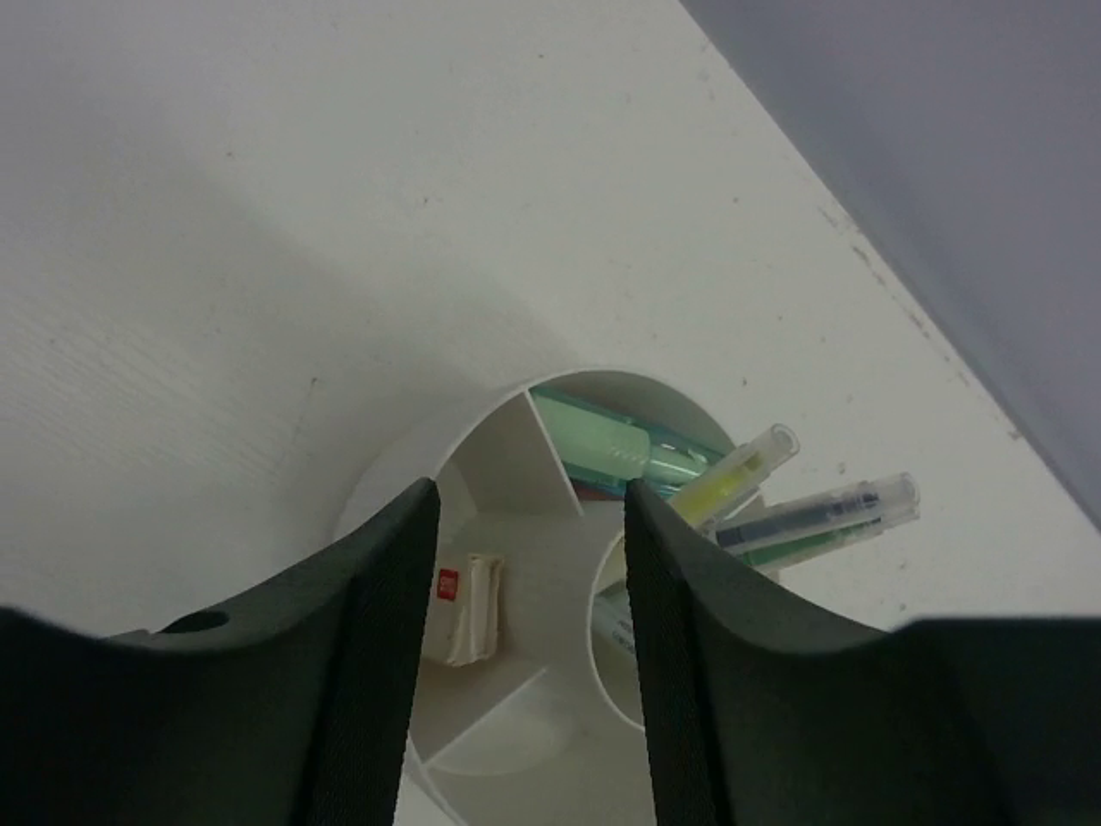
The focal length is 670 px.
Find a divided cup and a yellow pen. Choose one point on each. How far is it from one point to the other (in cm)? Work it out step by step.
Divided cup: pixel (516, 431), depth ≈ 20.2 cm
Yellow pen: pixel (731, 477), depth ≈ 15.3 cm
Difference across the image ≈ 5.3 cm
Depth difference = 20.2 − 15.3 = 4.9 cm
Distance = √(difference across the image² + depth difference²) = √(5.3² + 4.9²) = 7.2 cm
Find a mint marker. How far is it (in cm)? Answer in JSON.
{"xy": [602, 444], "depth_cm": 21.5}
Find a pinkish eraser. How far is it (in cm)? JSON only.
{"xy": [461, 606], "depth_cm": 19.1}
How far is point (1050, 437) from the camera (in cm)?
59.7
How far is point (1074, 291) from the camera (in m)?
0.472
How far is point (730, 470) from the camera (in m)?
0.154
